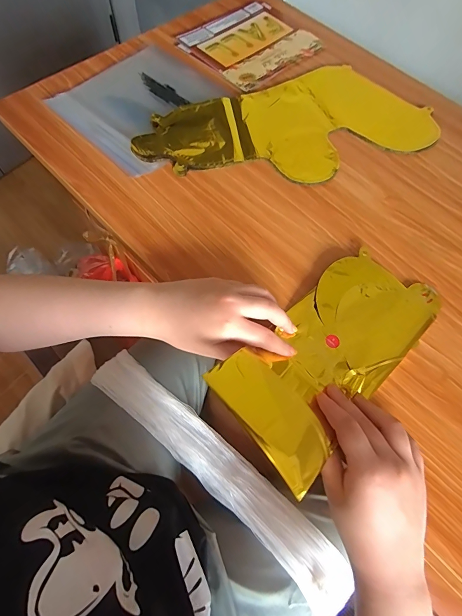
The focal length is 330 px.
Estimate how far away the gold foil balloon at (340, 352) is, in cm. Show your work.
Endpoints: (254, 441), (431, 287)
Real size ≈ 24.9 cm
Apparent size = √((431 - 254)² + (441 - 287)²) = 235 px
Depth = focal length × real size / apparent size = 330 × 24.9 / 235 = 35.0 cm
